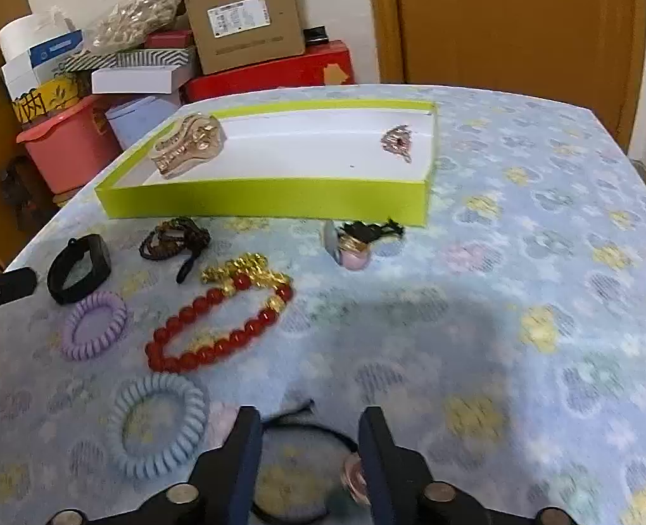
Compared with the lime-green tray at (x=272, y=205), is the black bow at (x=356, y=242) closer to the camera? yes
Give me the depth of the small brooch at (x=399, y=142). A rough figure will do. It's 0.32 m away.
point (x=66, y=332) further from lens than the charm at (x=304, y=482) yes
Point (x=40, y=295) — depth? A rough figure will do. Somewhere near 0.25 m.
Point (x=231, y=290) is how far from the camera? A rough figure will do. Maybe 0.22 m.
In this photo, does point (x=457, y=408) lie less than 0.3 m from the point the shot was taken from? yes
